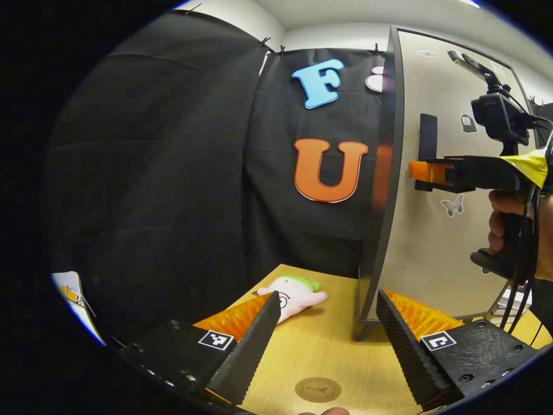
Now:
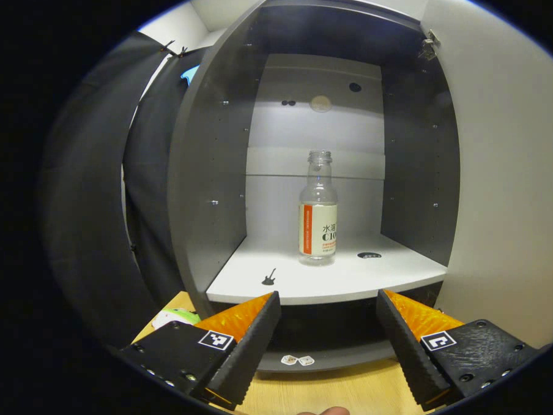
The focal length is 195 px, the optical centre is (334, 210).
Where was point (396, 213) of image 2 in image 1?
hidden
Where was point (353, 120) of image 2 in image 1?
hidden
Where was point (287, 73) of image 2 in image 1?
hidden
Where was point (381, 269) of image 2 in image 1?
hidden
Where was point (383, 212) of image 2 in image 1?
hidden
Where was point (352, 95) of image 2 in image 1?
hidden
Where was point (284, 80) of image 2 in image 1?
hidden
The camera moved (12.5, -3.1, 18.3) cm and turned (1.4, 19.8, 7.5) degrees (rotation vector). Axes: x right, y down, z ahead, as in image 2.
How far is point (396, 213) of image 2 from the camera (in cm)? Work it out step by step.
Same point in image 1: hidden, so can't triangulate
Depth by eye ≈ 42.6 cm
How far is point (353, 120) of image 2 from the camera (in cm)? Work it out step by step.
Same point in image 1: hidden, so can't triangulate
Depth by eye ≈ 44.5 cm
